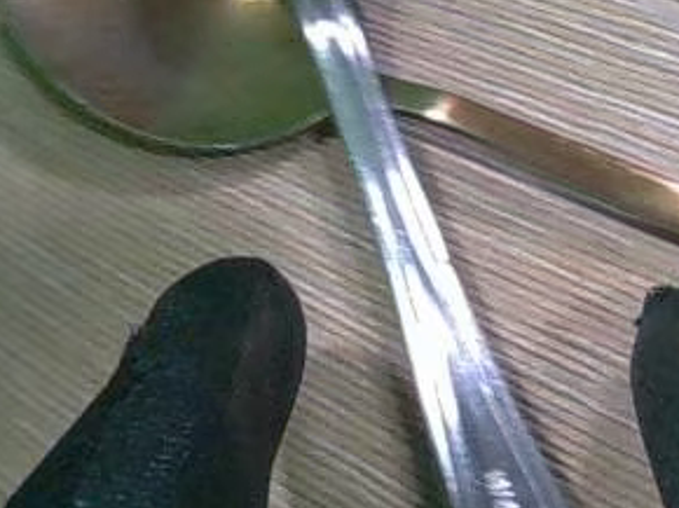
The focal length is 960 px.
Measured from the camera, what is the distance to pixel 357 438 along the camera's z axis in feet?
0.381

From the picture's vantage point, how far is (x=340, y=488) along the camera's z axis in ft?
0.373

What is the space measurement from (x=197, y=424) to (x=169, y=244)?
0.067 meters

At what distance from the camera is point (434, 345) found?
4.54 inches

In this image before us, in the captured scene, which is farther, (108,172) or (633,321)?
(108,172)

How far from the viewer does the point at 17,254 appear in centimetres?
14.1

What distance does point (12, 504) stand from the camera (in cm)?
6.8

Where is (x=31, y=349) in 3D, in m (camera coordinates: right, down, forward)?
(-0.042, 0.013, 0.133)

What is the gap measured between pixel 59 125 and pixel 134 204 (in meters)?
0.021

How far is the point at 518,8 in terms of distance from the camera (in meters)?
0.140

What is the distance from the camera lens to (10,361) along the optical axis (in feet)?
0.436

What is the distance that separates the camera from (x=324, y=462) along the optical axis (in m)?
0.116

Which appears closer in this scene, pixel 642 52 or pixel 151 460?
pixel 151 460

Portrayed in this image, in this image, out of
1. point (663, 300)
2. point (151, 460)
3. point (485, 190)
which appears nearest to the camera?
point (151, 460)

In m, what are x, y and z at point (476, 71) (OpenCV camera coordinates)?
(0.020, -0.027, 0.137)

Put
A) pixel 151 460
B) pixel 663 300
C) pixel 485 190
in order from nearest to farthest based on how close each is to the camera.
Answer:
pixel 151 460
pixel 663 300
pixel 485 190

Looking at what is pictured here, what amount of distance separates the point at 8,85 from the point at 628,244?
0.102 meters

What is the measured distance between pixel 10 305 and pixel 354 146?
0.054 m

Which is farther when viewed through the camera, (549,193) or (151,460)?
(549,193)

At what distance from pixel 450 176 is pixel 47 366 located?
0.198 ft

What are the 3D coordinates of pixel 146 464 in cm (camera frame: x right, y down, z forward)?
(-1.4, 1.5, 6.8)

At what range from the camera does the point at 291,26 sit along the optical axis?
0.141 metres

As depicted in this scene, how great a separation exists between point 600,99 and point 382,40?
34mm
